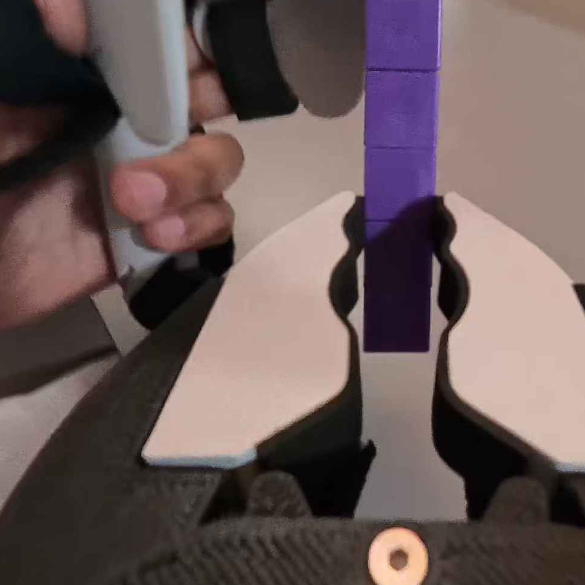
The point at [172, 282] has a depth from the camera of 18.6 cm.
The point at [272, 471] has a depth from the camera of 7.1 cm.
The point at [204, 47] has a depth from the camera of 16.1 cm.
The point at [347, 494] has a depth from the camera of 17.8 cm.
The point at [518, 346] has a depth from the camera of 7.7 cm.
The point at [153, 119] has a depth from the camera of 10.2 cm.
